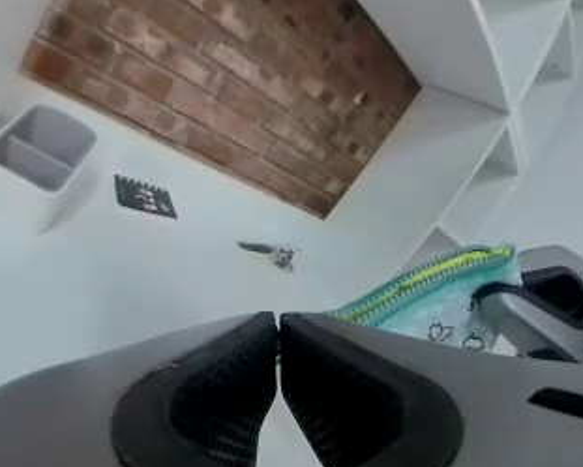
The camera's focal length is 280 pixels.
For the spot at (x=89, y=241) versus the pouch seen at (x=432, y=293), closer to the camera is the pouch seen at (x=432, y=293).
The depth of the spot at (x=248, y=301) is 16.2 inches.
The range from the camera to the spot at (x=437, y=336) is 6.6 inches.
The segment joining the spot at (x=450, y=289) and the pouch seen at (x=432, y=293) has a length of 0.6 inches.
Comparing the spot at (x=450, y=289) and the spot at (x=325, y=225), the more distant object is the spot at (x=325, y=225).
